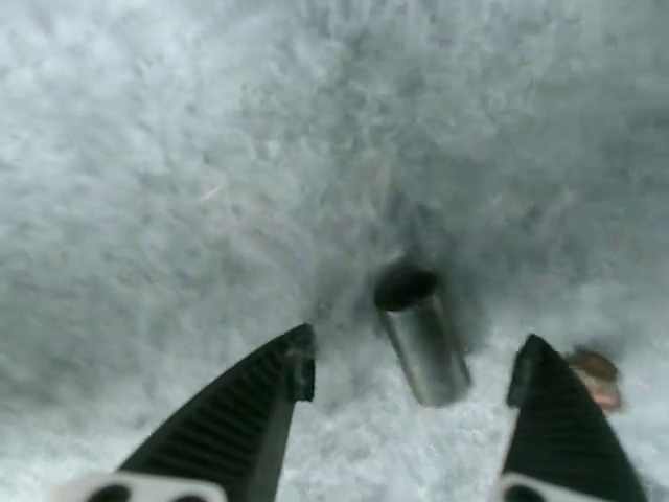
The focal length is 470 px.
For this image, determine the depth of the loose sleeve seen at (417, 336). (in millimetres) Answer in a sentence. The distance from the camera to the loose sleeve seen at (417, 336) is 131 mm.
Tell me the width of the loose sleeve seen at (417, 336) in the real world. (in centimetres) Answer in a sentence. The real-world width of the loose sleeve seen at (417, 336) is close to 2.0 cm.
